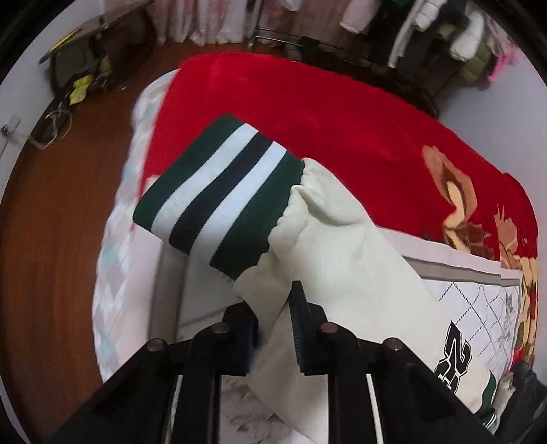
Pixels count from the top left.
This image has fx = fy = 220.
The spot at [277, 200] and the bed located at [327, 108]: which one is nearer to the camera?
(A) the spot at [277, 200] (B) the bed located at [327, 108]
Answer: A
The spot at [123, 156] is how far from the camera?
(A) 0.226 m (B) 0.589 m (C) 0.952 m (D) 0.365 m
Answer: B
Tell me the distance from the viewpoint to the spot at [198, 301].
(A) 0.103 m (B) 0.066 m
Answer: A
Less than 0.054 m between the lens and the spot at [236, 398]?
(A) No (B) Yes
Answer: A
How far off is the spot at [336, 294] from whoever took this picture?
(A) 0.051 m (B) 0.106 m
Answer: B
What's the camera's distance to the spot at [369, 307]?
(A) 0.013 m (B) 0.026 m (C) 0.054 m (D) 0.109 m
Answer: D
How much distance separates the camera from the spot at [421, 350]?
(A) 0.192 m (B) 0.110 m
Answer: B
